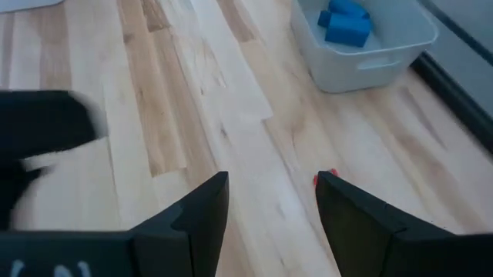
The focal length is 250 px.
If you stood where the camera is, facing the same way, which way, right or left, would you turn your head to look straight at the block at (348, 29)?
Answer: right
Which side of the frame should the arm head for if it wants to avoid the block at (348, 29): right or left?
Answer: left
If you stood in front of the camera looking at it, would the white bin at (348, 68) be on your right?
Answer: no
